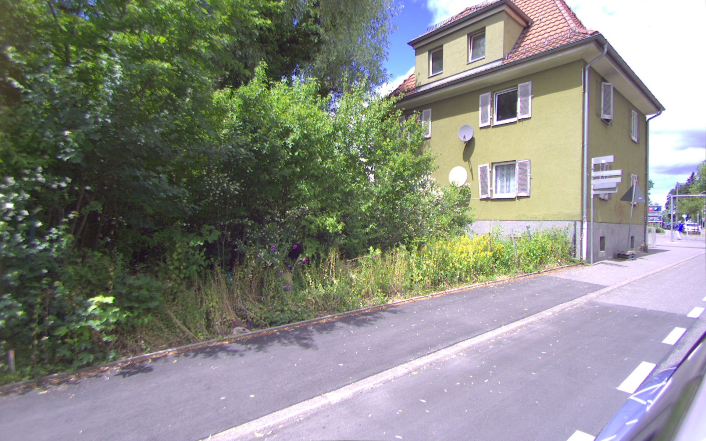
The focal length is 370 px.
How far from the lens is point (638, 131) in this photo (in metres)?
16.2

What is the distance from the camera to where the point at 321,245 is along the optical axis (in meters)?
6.67

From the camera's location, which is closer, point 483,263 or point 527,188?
point 483,263

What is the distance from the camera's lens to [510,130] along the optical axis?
13686mm

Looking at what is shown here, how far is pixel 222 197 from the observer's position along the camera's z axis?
242 inches

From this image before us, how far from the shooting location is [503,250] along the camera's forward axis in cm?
935

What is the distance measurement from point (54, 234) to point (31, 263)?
51cm

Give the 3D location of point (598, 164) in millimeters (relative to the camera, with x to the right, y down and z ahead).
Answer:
(8772, -1748, 12783)

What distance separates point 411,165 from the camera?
8758mm

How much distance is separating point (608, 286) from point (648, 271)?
3.92 meters

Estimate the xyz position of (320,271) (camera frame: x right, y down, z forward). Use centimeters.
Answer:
(-51, 97, 662)

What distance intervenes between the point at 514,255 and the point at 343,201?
17.6 feet

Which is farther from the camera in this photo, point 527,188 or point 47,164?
point 527,188

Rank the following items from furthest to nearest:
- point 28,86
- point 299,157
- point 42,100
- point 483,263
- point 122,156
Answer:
point 483,263 > point 299,157 > point 122,156 > point 28,86 > point 42,100

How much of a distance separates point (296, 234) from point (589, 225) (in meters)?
10.0

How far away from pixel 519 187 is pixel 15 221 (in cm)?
1368

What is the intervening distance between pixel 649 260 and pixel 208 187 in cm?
1569

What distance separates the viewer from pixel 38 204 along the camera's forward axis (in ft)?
11.6

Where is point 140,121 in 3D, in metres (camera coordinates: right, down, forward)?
(-2.40, -1.06, 4.23)

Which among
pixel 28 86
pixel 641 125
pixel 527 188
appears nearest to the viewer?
pixel 28 86

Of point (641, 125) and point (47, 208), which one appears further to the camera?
point (641, 125)

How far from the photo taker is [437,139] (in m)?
16.3

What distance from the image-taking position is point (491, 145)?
14.3 metres
